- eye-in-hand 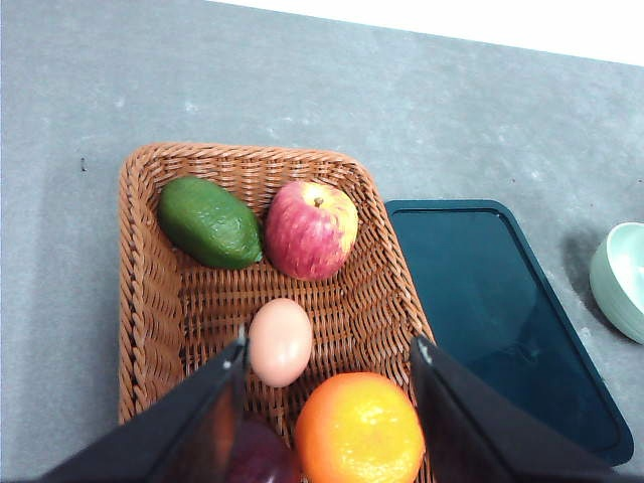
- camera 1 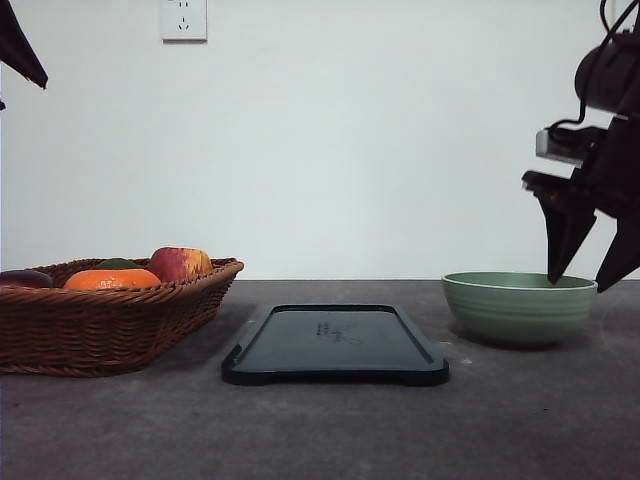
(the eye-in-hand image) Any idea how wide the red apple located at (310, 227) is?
6.9cm
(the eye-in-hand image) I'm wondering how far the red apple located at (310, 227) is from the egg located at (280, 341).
8.1cm
